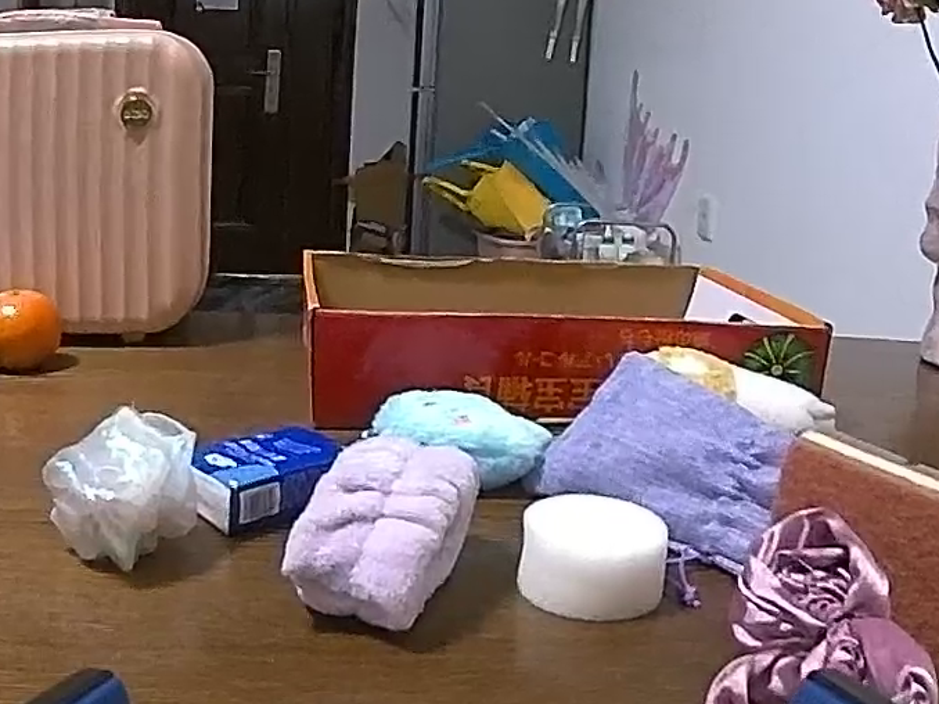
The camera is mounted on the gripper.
Which direction, right or left, must x grow across the image so that the white round sponge gets a smaller x than the pink sponge block seen at x=380, y=534?
left
If a hook dragged the blue carton seen at x=248, y=482 horizontally until it reached the nearer side edge of the picture, would it move left or right?
left
If the pink sponge block seen at x=380, y=534 tows the white round sponge behind it, which way is the pair heading in the image, left or right?
left
